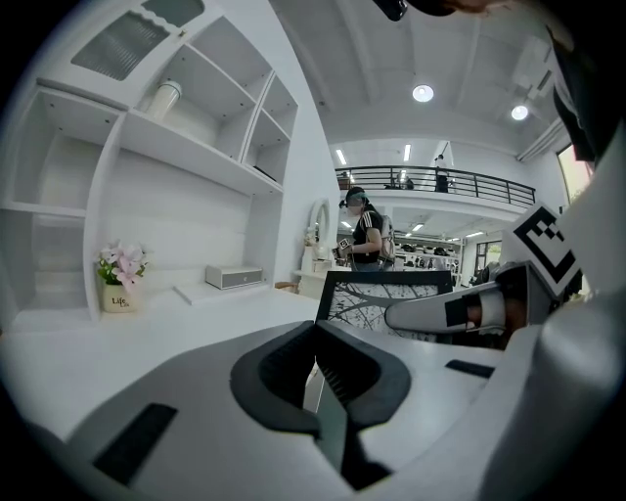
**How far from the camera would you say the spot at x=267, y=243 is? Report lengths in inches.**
29.8 in.

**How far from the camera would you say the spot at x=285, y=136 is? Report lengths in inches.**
26.5 in.

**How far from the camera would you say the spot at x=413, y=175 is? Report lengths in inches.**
140.3 in.

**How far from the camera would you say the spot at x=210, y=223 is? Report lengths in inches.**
24.4 in.

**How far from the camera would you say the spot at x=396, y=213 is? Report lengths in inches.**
165.5 in.

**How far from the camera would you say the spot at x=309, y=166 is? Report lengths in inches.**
55.9 in.

